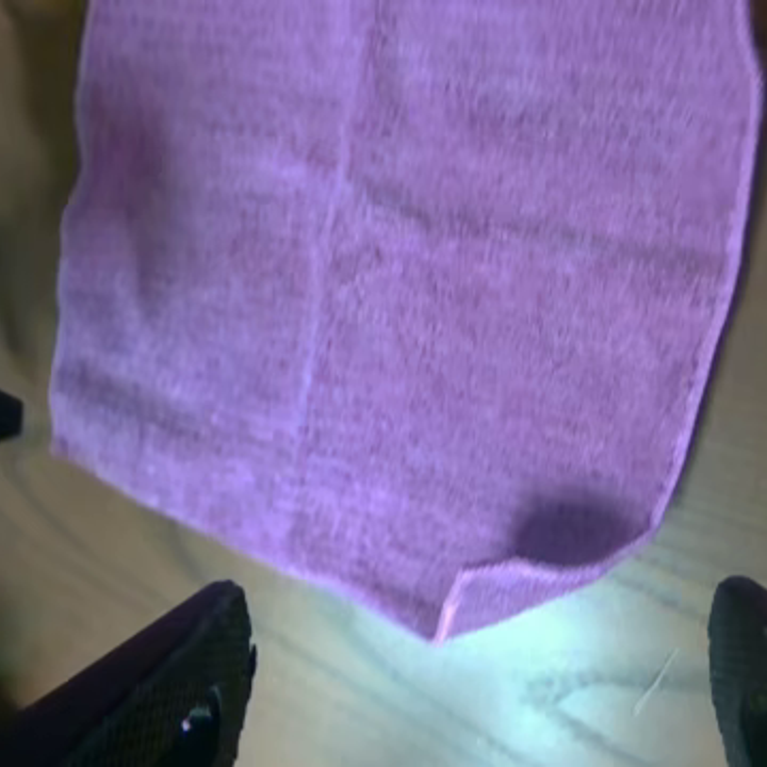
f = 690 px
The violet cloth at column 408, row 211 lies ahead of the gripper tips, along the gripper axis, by 18.7 cm.
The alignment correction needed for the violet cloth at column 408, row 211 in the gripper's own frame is 2.5 cm left and 2.1 cm up.
